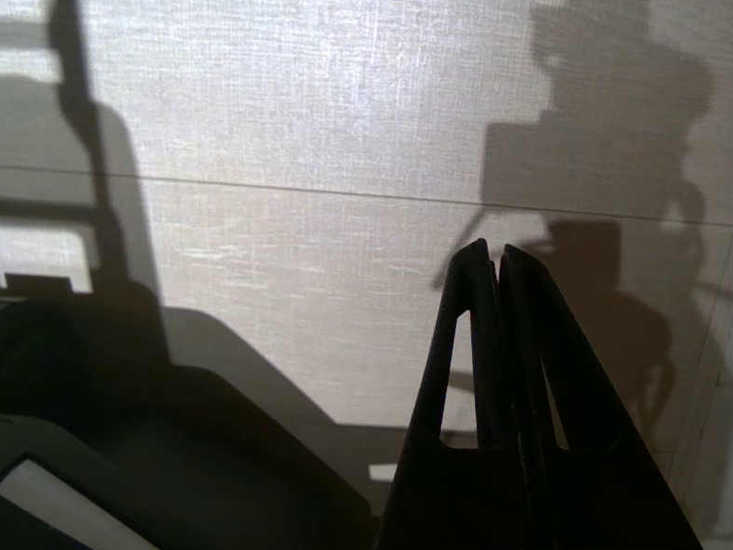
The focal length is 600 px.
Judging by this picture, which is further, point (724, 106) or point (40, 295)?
point (40, 295)

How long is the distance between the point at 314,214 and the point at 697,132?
0.268 m

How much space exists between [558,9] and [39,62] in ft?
1.109

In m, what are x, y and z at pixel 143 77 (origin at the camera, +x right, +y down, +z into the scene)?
(-0.144, -0.130, 0.426)

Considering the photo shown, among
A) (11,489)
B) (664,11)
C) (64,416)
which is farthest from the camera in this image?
(64,416)

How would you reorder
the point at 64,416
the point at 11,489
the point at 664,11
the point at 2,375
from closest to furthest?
the point at 11,489
the point at 664,11
the point at 2,375
the point at 64,416

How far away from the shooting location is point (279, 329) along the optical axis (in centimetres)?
48.2

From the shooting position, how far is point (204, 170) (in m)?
0.444

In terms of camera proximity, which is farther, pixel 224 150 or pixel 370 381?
pixel 370 381

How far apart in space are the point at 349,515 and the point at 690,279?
34.6 centimetres

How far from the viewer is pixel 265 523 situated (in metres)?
0.440

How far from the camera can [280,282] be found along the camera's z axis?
468mm

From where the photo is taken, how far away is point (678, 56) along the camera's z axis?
0.365 meters

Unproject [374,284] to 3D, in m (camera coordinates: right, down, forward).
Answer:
(0.008, 0.007, 0.455)

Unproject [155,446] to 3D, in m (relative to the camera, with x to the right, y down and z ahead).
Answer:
(-0.156, 0.129, 0.483)

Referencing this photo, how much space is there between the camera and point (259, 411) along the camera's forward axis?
51.3cm

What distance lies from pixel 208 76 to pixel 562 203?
0.822ft

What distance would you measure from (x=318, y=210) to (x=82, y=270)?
0.187m

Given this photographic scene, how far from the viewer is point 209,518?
1.403 ft

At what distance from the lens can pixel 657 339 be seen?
0.434m

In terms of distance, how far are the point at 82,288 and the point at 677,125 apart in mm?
445

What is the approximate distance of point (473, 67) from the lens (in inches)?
15.32

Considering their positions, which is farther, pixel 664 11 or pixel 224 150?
pixel 224 150
